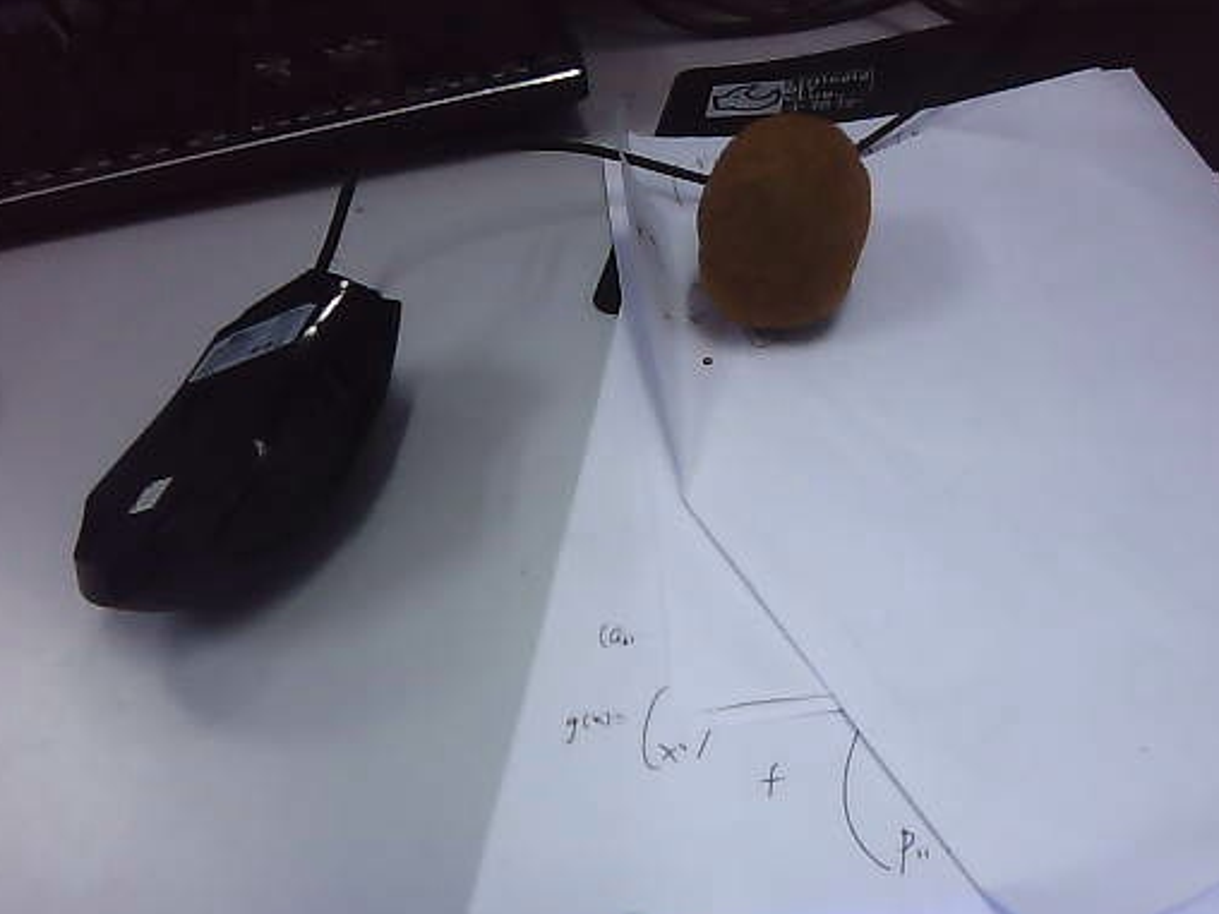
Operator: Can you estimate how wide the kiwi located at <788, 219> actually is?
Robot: ~5.0 cm
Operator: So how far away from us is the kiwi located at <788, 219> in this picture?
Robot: ~31.4 cm
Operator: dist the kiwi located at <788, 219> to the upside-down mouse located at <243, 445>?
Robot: ~16.1 cm
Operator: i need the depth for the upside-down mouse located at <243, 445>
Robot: ~26.0 cm
